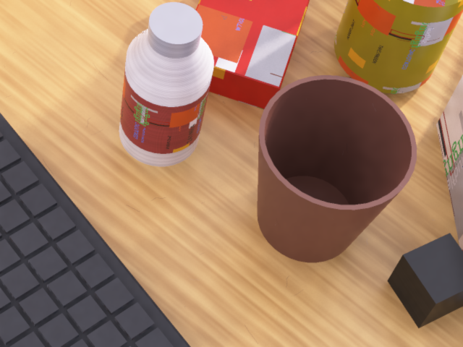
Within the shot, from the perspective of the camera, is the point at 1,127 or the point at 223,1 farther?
the point at 223,1

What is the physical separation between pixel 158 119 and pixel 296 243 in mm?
109

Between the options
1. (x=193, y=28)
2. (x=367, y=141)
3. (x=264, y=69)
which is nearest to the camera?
(x=193, y=28)

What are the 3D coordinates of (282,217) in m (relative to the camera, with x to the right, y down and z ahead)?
(0.029, 0.025, 0.616)

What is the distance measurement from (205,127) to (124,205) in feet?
0.261

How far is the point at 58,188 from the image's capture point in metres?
0.647

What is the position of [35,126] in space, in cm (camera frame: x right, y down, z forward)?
(-12.4, -2.9, 68.4)

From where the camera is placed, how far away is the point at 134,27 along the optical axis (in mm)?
737

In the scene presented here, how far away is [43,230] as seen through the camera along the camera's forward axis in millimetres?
631

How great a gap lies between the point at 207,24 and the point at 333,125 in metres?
0.118

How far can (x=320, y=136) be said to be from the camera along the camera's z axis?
2.168ft

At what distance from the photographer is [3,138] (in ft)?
2.164

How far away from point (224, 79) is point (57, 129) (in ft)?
0.367

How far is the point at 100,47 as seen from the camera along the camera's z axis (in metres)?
0.724

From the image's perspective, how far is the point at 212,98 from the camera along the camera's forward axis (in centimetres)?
71.5

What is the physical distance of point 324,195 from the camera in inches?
26.87

